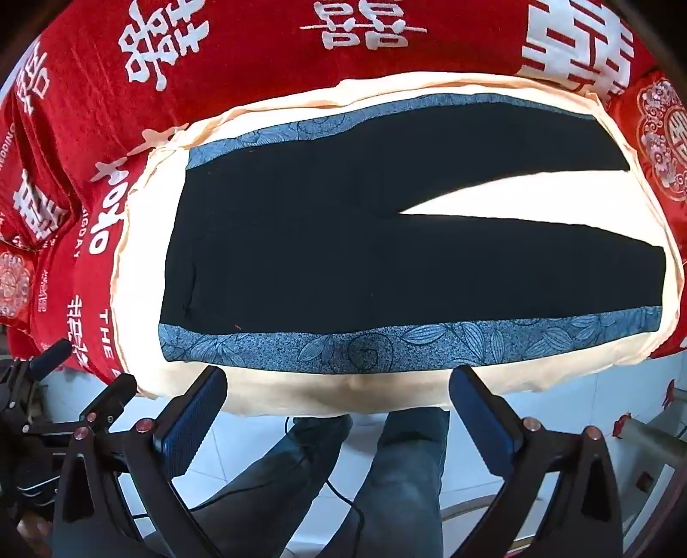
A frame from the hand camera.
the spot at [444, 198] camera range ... 11 in.
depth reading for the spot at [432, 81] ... 13 in.
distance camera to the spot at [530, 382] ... 11 in.
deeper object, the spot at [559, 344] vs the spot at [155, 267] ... The spot at [155, 267].
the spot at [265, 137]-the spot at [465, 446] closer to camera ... The spot at [265, 137].
